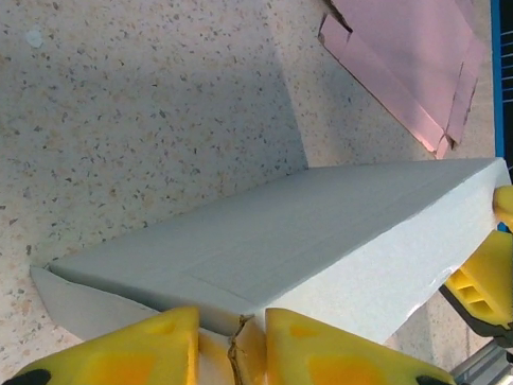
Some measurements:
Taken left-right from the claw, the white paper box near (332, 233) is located 34 mm to the right.
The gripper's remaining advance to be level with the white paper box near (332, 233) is 50 mm.
